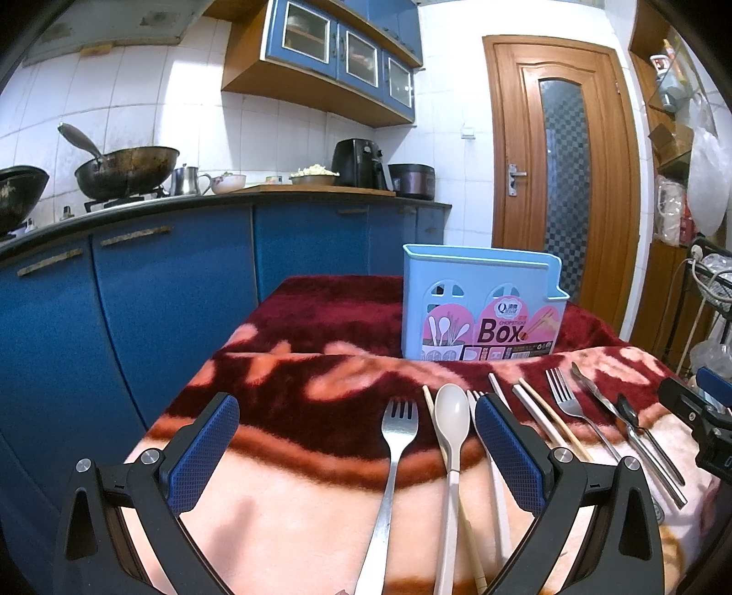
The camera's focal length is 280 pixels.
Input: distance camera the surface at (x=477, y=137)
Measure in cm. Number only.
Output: 127.4
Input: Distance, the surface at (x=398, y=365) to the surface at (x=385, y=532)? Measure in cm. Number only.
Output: 16.7
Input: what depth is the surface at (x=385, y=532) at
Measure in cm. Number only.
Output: 11.0
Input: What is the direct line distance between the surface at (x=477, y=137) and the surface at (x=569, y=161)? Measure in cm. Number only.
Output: 54.4
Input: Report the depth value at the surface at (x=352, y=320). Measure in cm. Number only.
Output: 37.0
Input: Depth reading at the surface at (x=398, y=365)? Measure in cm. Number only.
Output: 26.4
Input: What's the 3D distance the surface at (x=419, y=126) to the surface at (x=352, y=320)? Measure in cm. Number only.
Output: 162.9
